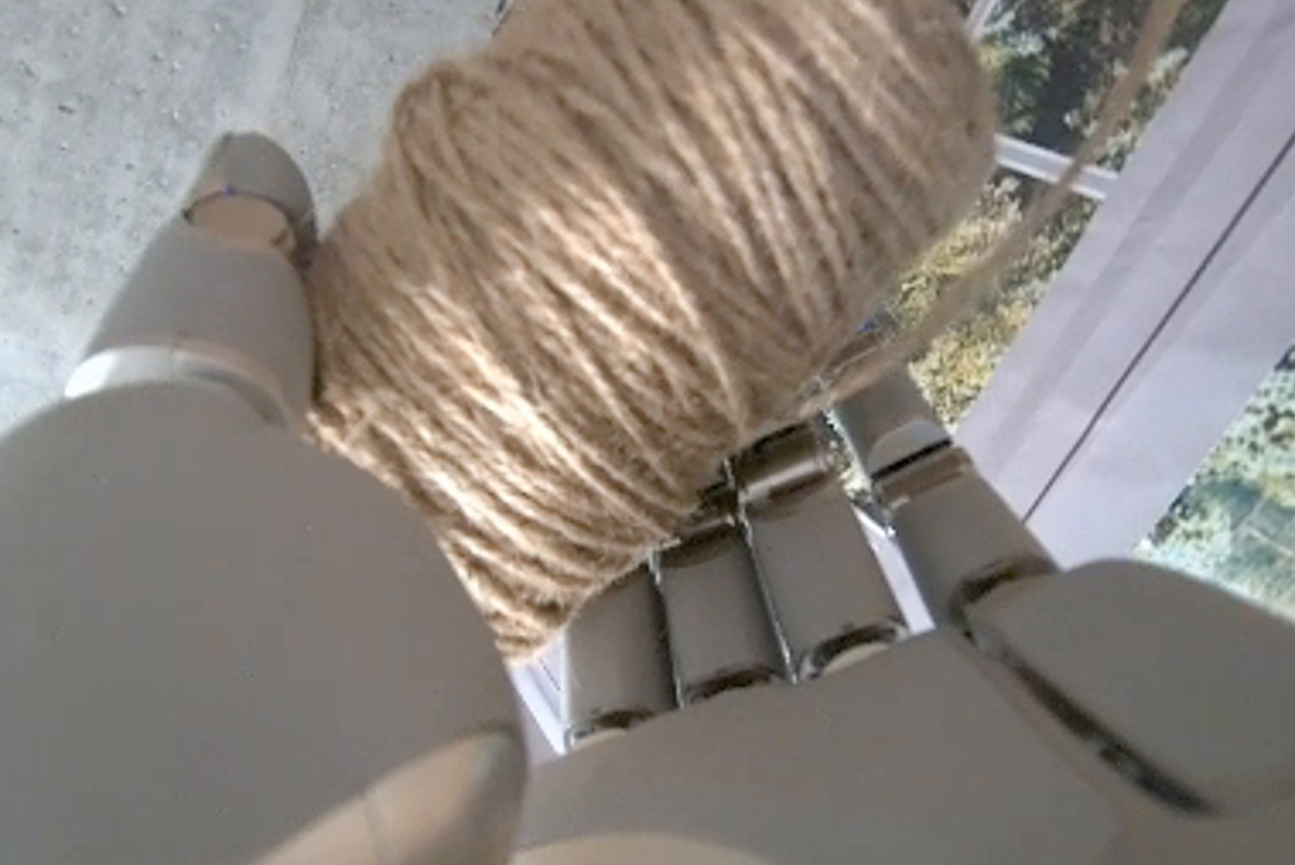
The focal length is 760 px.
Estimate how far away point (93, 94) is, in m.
0.71
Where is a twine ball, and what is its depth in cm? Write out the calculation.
Location: (647, 203)
Endpoints: (447, 58), (817, 378)
Span in the image = √((817 − 447)² + (378 − 58)²) = 489 px
Real span ≈ 5.9 cm
Distance = focal length × real span / span in the image = 760 × 5.9 / 489 = 9.2 cm
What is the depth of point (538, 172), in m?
0.09
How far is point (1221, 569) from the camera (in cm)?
33.1
